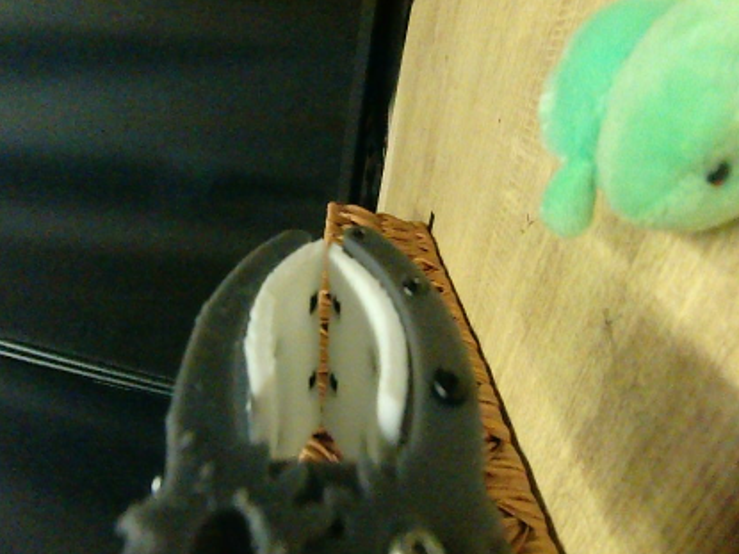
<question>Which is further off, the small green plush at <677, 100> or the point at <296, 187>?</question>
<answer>The more distant is the point at <296, 187>.</answer>
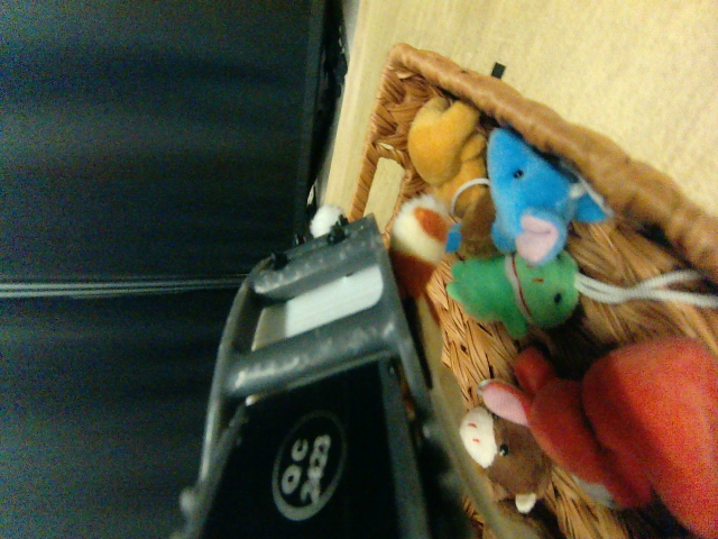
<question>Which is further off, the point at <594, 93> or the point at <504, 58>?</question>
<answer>The more distant is the point at <504, 58>.</answer>
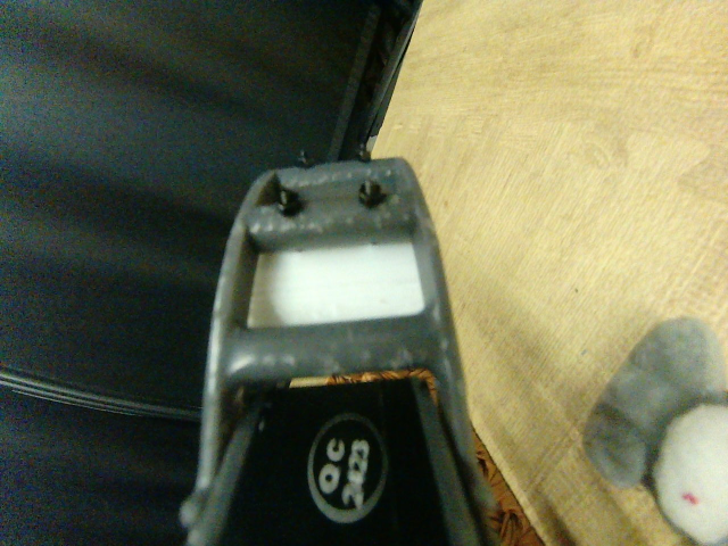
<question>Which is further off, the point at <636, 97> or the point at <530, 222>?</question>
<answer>The more distant is the point at <530, 222>.</answer>
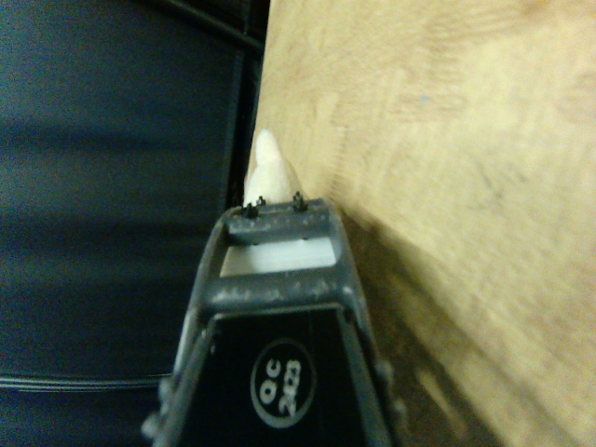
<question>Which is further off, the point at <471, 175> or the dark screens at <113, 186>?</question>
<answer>The more distant is the dark screens at <113, 186>.</answer>
